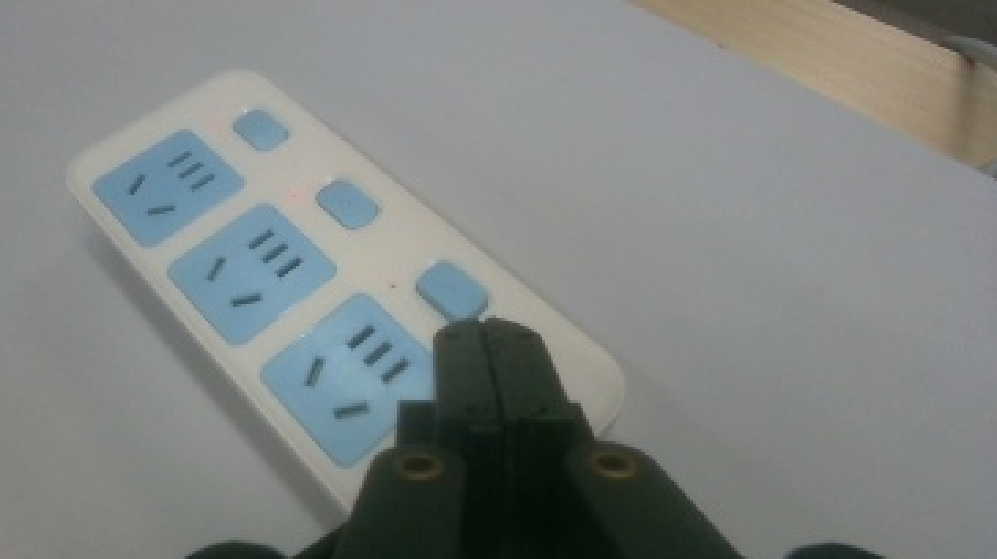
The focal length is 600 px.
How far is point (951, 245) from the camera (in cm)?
19.6
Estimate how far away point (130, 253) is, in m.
0.163
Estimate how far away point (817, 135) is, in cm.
22.0
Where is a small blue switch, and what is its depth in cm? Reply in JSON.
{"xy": [453, 291], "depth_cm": 15.3}
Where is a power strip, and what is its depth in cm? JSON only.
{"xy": [302, 264], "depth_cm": 15.9}
